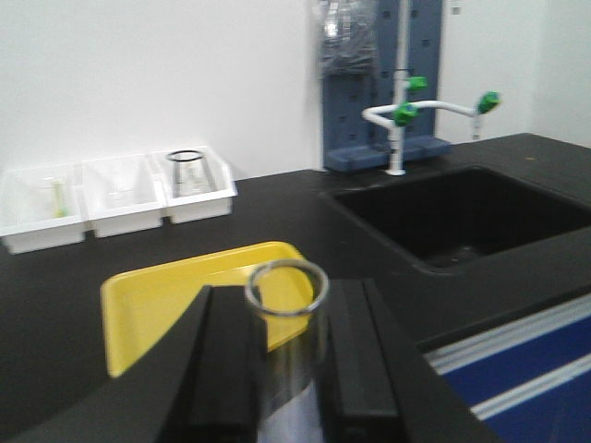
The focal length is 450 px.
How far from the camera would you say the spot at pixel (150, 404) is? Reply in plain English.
0.074 metres, roughly.
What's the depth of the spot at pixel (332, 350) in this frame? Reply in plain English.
I'd say 0.095 metres.
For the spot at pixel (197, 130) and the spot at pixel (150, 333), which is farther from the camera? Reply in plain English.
The spot at pixel (197, 130) lies farther out.
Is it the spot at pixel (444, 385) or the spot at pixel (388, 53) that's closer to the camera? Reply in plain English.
The spot at pixel (444, 385) is nearer the lens.
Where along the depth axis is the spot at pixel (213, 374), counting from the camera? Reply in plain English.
Approximately 0.092 metres.
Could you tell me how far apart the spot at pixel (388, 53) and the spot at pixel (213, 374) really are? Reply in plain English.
Somewhere around 1.305 metres.
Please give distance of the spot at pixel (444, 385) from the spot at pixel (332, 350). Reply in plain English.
It comes to 0.022 metres.
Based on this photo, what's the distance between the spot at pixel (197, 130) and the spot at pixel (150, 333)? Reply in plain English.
About 0.626 metres apart.
